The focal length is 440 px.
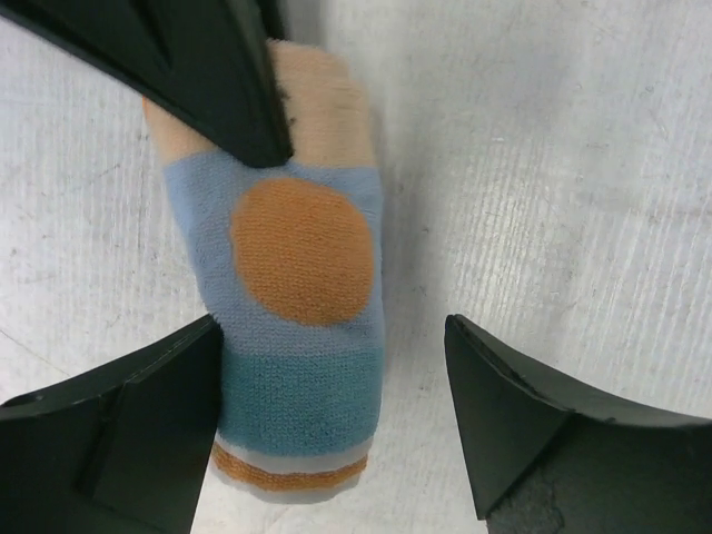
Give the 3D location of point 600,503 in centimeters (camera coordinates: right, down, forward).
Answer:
(3.4, 3.2, 5.9)

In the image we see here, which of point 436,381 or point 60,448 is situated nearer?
point 60,448

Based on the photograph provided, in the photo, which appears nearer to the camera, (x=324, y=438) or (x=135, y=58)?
(x=135, y=58)

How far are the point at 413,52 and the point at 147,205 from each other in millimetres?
124

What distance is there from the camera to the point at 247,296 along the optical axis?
12.7cm

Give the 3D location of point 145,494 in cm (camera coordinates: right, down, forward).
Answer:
(-4.2, 4.5, 8.8)

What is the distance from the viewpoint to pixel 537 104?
0.16 m

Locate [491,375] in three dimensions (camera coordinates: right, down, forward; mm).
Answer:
(31, 23, 99)

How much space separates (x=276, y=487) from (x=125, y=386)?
0.225 feet

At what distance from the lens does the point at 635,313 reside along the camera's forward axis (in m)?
0.18

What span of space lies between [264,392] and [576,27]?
16.7cm

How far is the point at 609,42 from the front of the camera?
0.16m

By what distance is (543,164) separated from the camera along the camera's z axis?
0.17 metres

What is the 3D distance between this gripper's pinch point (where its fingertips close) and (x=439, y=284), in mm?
54

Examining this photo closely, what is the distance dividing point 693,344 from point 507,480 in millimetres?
145

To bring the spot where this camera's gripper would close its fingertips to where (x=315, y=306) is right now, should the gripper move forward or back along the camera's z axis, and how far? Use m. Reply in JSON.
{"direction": "back", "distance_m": 0.022}

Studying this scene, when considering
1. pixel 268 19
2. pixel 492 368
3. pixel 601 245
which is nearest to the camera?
pixel 492 368

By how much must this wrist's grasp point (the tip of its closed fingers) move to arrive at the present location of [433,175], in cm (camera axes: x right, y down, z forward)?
(3.6, -5.5, 2.4)

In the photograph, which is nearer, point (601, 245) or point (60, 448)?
point (60, 448)

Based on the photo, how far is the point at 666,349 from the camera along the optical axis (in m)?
0.18

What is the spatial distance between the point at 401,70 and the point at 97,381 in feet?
0.47

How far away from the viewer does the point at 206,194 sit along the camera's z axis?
128mm

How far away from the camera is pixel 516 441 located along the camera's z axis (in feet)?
0.28

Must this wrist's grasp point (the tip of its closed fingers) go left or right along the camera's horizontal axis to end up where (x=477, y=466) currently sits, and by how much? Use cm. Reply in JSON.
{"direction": "right", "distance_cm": 3.6}

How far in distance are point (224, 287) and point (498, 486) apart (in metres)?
0.09

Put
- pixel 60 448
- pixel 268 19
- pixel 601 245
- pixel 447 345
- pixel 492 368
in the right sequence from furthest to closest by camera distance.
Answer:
pixel 601 245
pixel 447 345
pixel 268 19
pixel 492 368
pixel 60 448

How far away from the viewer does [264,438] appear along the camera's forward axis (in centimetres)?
12.8
